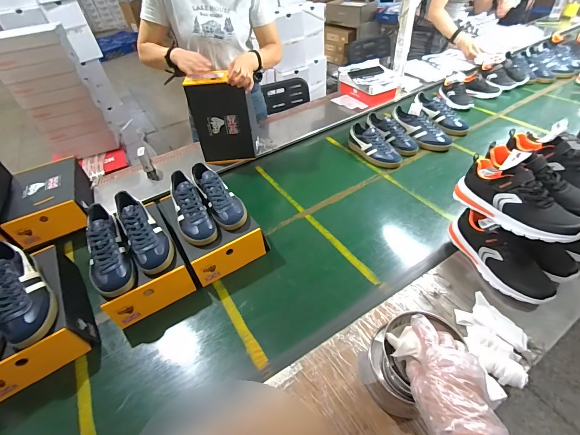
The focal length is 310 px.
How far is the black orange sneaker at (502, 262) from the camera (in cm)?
73.5
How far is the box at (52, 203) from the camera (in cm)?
100.9
